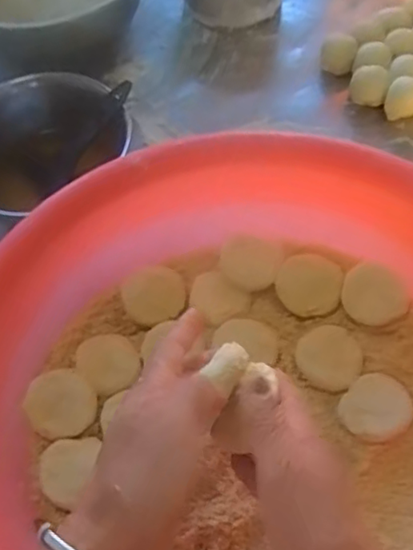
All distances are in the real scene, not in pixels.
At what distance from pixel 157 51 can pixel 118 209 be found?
34.6cm

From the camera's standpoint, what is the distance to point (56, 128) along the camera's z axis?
24.16 inches

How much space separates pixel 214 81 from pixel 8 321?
0.440m

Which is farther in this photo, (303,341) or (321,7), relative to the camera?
(321,7)

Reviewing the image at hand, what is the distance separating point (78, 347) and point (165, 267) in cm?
10.6

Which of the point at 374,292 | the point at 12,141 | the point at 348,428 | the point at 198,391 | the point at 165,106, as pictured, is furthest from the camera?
the point at 165,106

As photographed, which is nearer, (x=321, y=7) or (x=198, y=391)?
(x=198, y=391)

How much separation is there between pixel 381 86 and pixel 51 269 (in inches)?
17.36

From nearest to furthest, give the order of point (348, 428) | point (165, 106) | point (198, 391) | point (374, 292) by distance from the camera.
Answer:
point (198, 391)
point (348, 428)
point (374, 292)
point (165, 106)

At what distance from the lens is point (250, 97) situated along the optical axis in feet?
2.432

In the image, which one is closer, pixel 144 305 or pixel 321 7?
pixel 144 305

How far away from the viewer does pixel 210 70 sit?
76.3cm

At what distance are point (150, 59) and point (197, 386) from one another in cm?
55.9

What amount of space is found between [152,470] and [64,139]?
0.416 m

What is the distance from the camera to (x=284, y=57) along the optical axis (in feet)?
2.521

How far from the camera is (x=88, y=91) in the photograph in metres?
0.612

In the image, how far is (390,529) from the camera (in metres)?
0.443

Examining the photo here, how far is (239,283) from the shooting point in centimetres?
56.2

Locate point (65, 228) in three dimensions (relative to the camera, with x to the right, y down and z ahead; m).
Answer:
(-0.113, -0.037, 0.483)

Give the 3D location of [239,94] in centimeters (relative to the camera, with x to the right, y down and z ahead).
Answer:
(4.1, -22.0, 74.6)

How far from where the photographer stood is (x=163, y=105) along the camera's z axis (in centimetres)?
73.2

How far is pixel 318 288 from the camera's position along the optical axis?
0.520 metres

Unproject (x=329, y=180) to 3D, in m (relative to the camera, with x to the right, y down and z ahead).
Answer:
(0.104, -0.080, 0.510)
